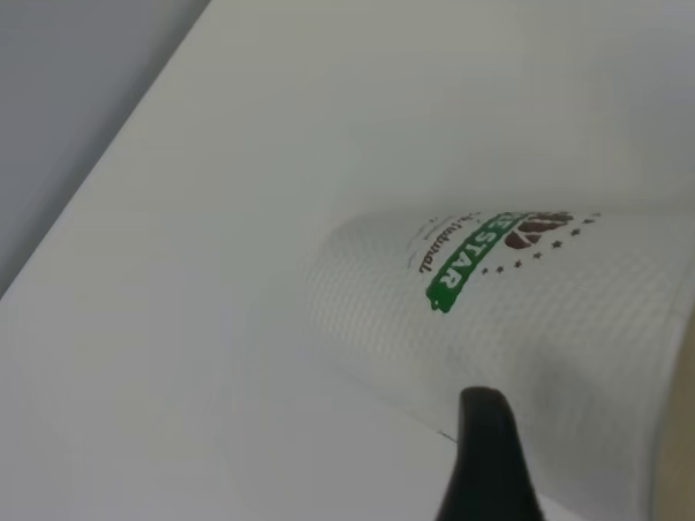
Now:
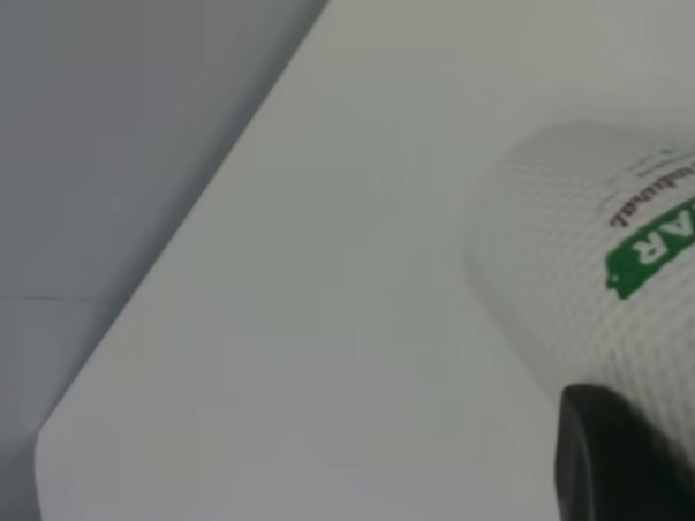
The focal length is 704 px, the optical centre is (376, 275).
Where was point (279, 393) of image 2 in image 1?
[160, 417]
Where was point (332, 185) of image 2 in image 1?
[197, 229]
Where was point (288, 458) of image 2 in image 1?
[174, 473]
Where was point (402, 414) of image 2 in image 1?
[277, 421]
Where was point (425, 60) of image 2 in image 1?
[273, 126]
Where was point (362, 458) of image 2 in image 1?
[244, 462]
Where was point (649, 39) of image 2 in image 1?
[444, 120]
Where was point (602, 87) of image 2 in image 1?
[413, 154]
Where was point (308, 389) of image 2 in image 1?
[188, 409]
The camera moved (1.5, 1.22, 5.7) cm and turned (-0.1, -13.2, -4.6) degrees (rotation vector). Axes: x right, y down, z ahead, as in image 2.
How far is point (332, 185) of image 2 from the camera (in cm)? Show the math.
Match in image 1: (197, 229)
Lens distortion: small
Without the rotation = (197, 229) rotated by (0.1, 13.2, 4.6) degrees = (367, 222)
Shift in y = 222 − 185 = 37 px
Pixels from centre = 222 − 275 = -53 px
Depth = (focal length × move down − pixels from centre × move ahead) ÷ shift = (704 × 1.22 − (-53) × 5.7) ÷ 37 = (858.88 − (-302.1)) ÷ 37 = 1160.98 ÷ 37 = 31.4 cm
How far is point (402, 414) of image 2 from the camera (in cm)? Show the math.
Match in image 1: (277, 421)
Lens distortion: small
Without the rotation = (277, 421) rotated by (0.1, 13.2, 4.6) degrees = (429, 417)
Shift in x = 429 − 402 = 27 px
Pixels from centre = 429 − 376 = 53 px
Depth = (focal length × move right − pixels from centre × move ahead) ÷ shift = (704 × 1.5 − 53 × 5.7) ÷ 27 = (1056 − 302.1) ÷ 27 = 753.9 ÷ 27 = 27.9 cm
